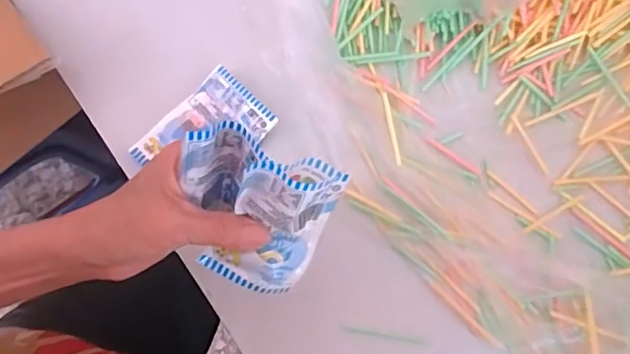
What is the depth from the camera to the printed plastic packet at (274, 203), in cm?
32.1
